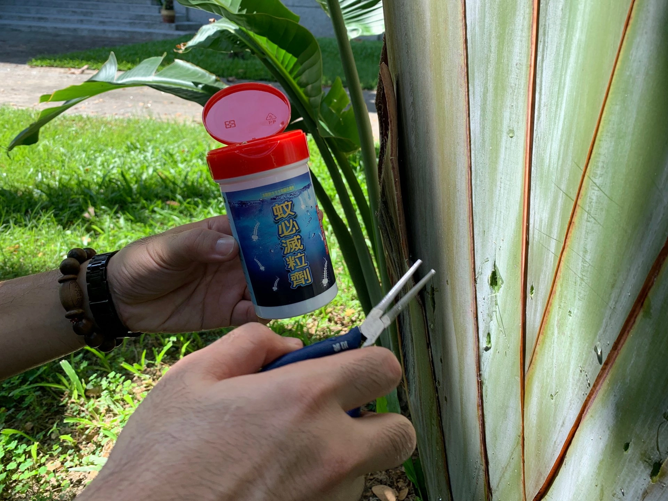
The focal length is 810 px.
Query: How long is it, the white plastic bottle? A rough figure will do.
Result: 0.13 m
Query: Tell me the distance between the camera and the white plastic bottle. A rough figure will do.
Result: 0.44 m
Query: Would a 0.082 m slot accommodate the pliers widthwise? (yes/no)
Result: yes
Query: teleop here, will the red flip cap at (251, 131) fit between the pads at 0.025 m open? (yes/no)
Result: no
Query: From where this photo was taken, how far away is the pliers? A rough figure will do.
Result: 0.39 m
